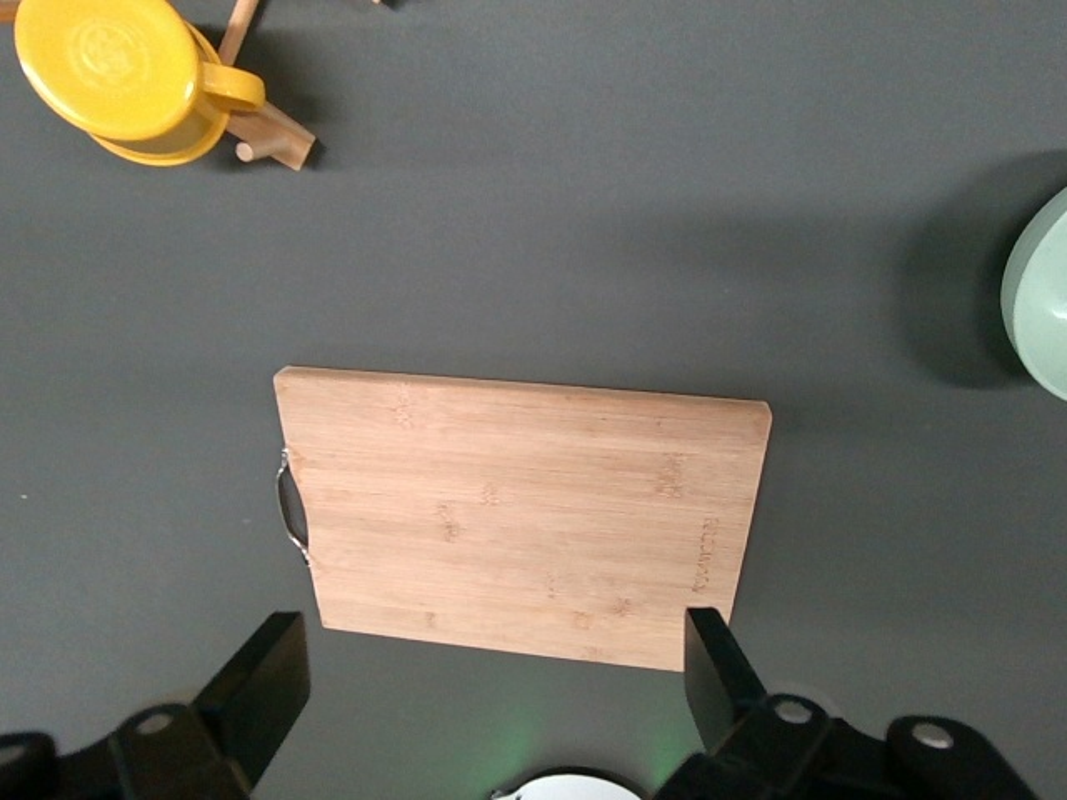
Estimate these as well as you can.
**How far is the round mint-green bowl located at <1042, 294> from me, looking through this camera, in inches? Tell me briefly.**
The distance between the lens and the round mint-green bowl located at <1042, 294> is 13.9 in.

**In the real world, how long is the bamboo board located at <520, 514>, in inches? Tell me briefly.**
At full length, the bamboo board located at <520, 514> measures close to 13.8 in.

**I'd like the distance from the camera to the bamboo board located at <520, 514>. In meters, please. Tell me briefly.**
Along the camera's viewing axis, the bamboo board located at <520, 514> is 0.462 m out.

